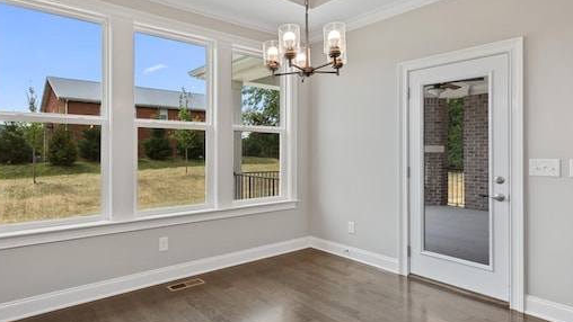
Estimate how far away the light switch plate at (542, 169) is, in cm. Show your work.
Opposite edges: (528, 167), (560, 167)
Real size: about 24.4 cm
Size in pixels = 560 - 528 = 32 px
Focal length: about 340 px
Depth = focal length * real size / size in pixels = 340 * 24.4 / 32 = 259.2 cm
